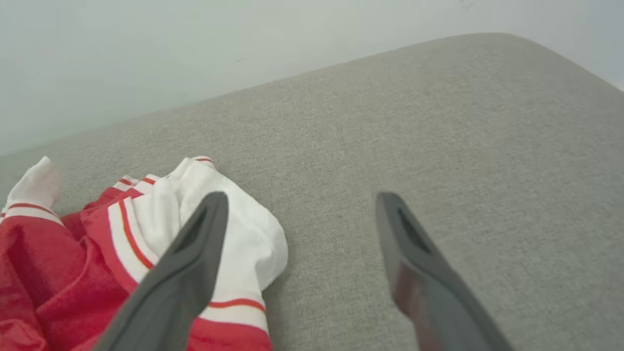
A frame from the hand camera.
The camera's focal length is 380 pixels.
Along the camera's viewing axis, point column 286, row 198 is 279mm out.
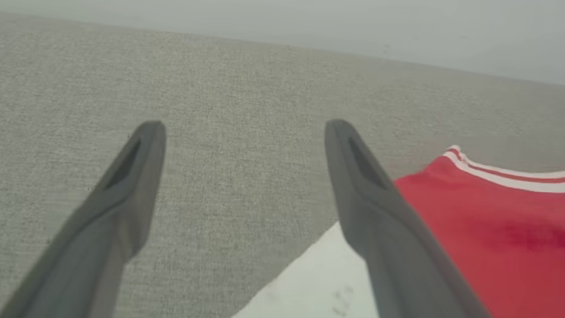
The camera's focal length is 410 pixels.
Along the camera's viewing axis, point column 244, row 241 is 209mm out.
